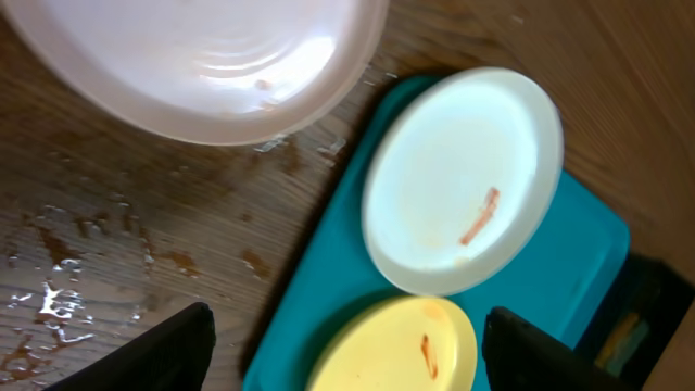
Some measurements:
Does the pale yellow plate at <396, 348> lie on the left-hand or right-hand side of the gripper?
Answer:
right
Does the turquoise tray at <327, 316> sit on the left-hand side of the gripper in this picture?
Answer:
yes
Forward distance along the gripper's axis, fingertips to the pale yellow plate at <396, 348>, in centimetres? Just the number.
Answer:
15.6
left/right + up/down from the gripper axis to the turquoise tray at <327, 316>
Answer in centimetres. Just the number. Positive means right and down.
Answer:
(-1.7, 14.0)
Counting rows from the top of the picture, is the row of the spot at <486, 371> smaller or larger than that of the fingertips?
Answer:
larger
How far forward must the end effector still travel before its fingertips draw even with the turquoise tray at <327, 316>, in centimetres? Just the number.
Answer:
14.2
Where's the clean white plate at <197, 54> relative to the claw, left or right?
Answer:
left
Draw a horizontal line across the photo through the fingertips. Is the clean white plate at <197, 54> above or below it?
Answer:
above
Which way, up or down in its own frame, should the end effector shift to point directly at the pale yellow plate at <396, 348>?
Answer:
down
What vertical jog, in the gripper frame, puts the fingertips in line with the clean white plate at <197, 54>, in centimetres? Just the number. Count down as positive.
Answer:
-5.7
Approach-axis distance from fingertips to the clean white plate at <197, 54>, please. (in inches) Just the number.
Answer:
5.3
